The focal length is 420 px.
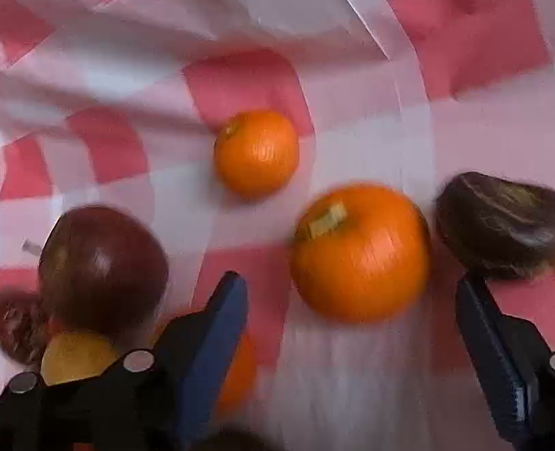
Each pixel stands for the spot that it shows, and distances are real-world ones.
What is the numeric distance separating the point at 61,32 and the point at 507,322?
0.235m

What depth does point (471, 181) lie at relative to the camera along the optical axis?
0.106 metres

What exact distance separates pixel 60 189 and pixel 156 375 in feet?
0.895

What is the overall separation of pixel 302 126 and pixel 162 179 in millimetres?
101

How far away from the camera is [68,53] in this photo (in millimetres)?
202

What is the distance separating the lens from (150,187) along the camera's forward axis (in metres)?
0.257

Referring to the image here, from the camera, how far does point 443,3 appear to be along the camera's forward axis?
0.457 ft

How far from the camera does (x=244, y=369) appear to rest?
0.145 metres

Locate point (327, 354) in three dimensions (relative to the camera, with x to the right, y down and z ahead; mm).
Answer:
(16, 45, 142)

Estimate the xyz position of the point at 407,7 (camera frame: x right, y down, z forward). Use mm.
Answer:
(49, -86, 143)

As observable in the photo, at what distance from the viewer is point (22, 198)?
11.88 inches

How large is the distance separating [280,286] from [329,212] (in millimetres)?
58

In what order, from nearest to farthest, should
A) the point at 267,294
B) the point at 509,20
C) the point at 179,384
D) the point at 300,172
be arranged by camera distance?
the point at 179,384
the point at 509,20
the point at 267,294
the point at 300,172

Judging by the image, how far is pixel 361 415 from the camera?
4.84 inches

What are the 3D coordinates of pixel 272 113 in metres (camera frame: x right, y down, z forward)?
(-0.003, -0.051, 0.187)

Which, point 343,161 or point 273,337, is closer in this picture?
point 273,337

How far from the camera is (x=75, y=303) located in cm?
17.6

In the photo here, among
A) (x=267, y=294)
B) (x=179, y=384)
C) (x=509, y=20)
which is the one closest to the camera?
(x=179, y=384)

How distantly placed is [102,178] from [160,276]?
0.118 metres

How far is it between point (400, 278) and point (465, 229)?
0.075 ft

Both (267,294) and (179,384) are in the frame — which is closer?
(179,384)

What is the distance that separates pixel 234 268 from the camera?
0.626ft

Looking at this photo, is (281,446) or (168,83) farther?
(168,83)
